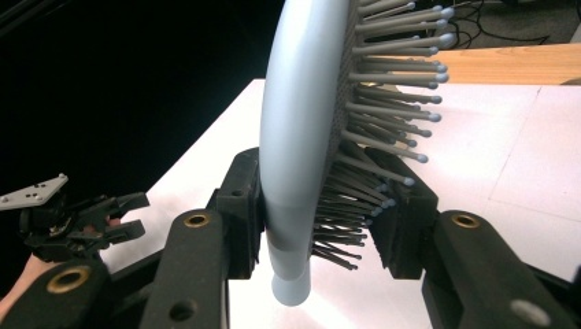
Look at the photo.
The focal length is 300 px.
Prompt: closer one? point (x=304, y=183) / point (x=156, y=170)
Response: point (x=304, y=183)

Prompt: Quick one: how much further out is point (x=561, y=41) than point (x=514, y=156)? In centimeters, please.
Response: 91.3 centimetres

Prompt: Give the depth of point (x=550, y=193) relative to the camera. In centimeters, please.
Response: 24.0 centimetres

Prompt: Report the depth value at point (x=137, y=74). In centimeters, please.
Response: 104.7 centimetres

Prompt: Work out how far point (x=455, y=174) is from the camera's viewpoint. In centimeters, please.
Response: 29.1 centimetres

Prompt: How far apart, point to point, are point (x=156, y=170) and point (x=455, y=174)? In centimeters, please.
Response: 110.0 centimetres

